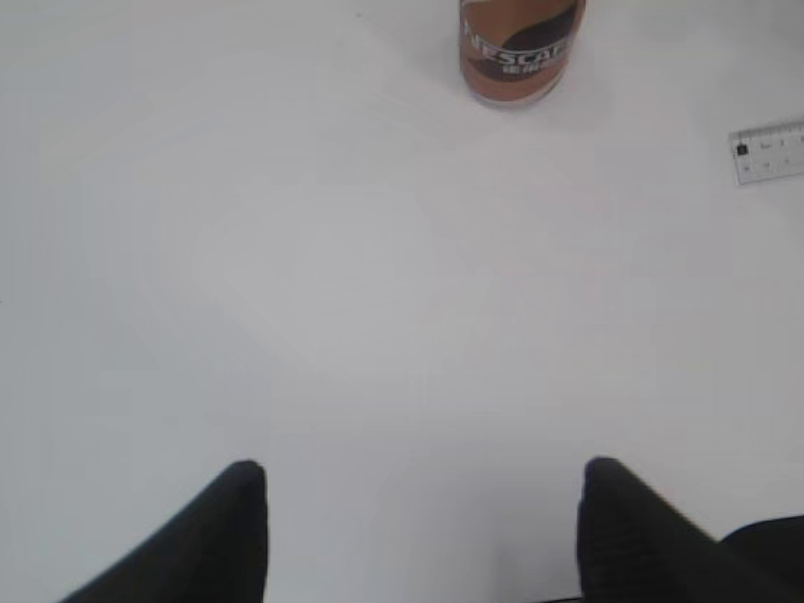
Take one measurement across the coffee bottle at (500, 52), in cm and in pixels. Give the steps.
Physical span ≈ 5.1 cm
Opposite edges: (462, 52), (569, 52)
Span in the image = 569 - 462 = 107 px
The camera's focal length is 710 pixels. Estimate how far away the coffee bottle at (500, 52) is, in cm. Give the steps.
Depth = focal length * physical span / span in the image = 710 * 5.1 / 107 = 33.8 cm
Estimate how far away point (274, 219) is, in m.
0.395
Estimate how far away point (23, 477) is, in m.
0.394
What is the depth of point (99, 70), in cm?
41.0
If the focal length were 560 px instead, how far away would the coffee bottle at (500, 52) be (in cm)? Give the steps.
Depth = focal length * physical span / span in the image = 560 * 5.1 / 107 = 26.7 cm
